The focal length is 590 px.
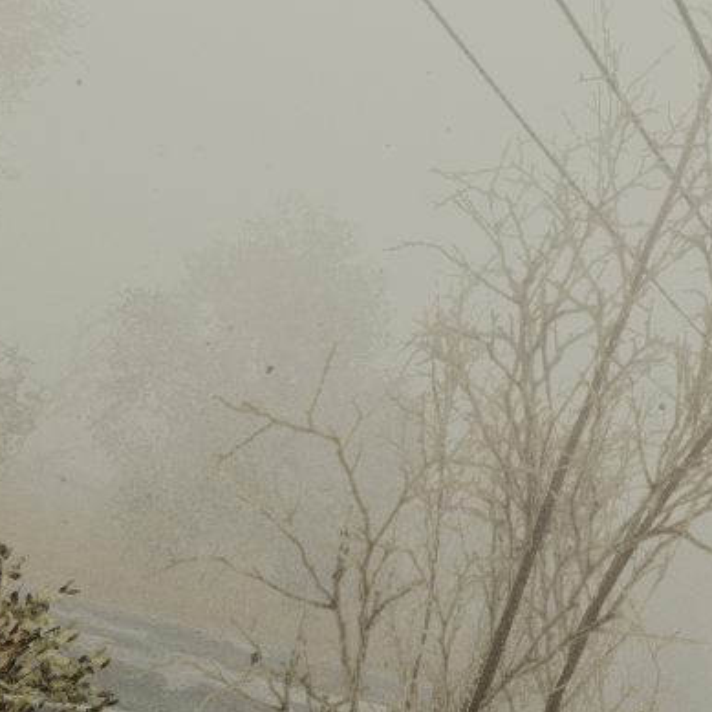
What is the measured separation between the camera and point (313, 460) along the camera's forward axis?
32.7m

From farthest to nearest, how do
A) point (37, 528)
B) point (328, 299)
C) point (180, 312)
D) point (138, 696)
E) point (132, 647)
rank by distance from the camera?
point (180, 312) → point (328, 299) → point (37, 528) → point (132, 647) → point (138, 696)

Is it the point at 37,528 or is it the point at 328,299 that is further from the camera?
the point at 328,299

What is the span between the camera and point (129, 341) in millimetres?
29469

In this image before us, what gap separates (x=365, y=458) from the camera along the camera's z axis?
30.4 meters

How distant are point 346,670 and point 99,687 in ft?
28.1

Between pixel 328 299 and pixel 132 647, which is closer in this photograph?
pixel 132 647

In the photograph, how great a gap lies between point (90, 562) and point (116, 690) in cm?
1046

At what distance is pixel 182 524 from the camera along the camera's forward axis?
85.2 feet

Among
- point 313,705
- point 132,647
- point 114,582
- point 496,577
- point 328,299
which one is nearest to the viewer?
point 496,577

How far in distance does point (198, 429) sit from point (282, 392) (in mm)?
4722

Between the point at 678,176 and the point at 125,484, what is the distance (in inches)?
966

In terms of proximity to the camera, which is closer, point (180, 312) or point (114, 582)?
point (114, 582)

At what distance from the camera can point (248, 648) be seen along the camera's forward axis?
20.0m

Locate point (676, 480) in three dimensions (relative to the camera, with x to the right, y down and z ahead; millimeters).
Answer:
(3523, 1355, 5995)

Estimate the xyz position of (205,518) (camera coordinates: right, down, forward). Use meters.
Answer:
(-6.06, 6.83, 26.38)

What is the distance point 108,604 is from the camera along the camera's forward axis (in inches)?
769
